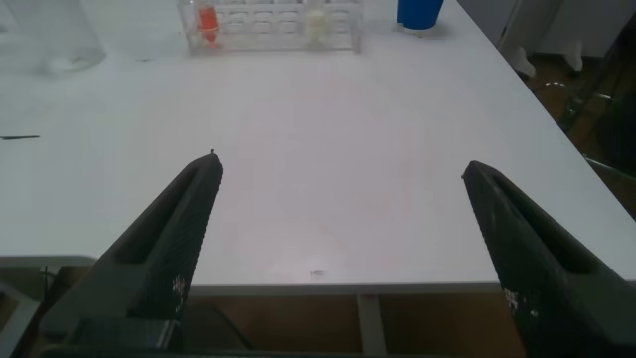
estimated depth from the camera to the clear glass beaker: 39 centimeters
